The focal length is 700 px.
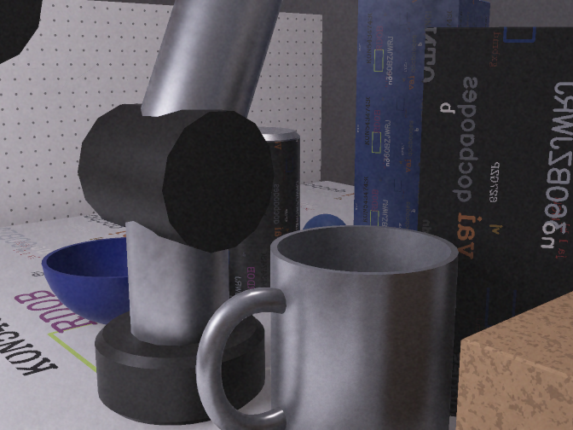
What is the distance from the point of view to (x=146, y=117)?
13.18 inches

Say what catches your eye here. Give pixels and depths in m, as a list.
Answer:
- mug (346,333): 0.267 m
- box (523,163): 0.309 m

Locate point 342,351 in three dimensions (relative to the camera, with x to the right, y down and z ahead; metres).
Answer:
(0.022, 0.053, 0.269)

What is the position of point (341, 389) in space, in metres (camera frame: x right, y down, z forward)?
(0.022, 0.068, 0.273)

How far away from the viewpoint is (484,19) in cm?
51.0

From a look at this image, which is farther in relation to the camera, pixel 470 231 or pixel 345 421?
pixel 470 231

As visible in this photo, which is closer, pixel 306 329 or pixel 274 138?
pixel 306 329

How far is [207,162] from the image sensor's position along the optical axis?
319mm

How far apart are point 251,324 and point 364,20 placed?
0.803 ft

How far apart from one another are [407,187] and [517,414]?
0.308 meters

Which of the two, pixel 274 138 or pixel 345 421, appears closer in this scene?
pixel 345 421

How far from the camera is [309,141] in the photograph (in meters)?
1.022

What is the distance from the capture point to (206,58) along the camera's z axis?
331 millimetres

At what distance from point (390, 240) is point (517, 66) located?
98 mm

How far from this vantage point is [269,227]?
0.494 meters

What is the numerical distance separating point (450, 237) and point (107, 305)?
226 millimetres

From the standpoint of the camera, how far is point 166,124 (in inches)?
12.52

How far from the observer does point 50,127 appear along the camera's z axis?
0.780m
